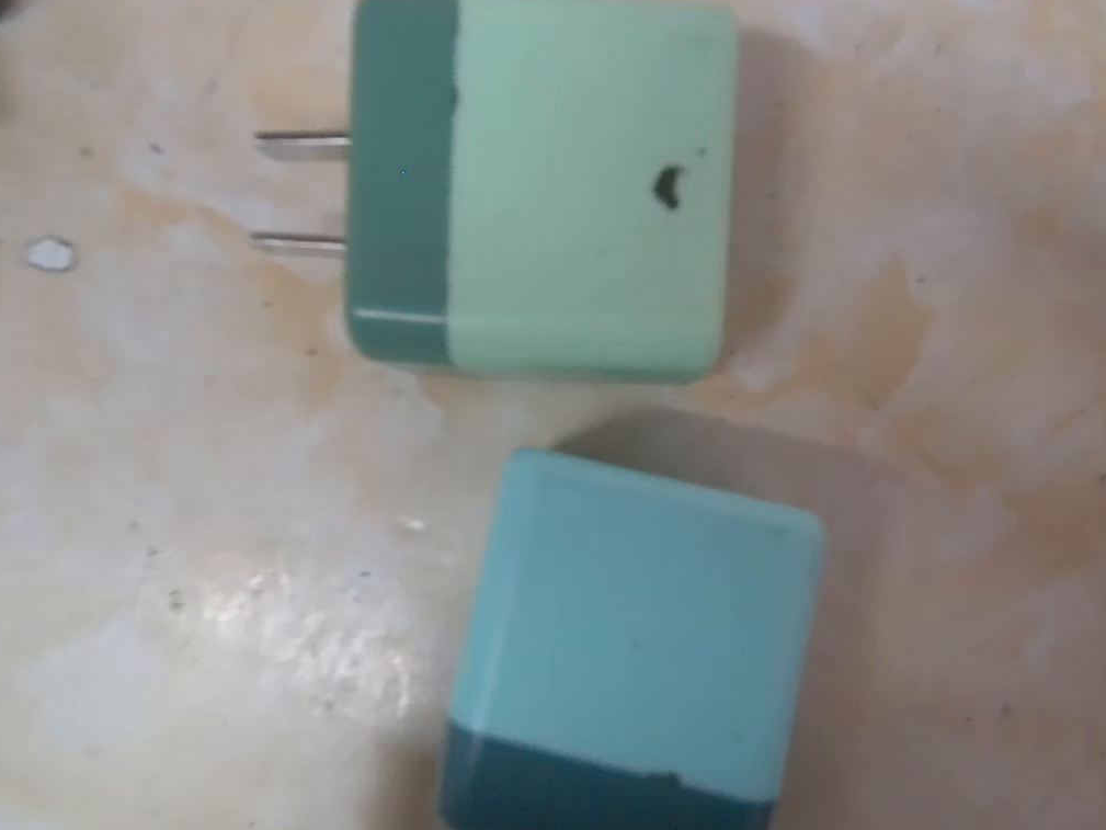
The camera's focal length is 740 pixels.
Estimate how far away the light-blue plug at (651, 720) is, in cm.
8.9
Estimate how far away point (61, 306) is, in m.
0.114
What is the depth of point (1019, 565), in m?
0.108
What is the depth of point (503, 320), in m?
0.085
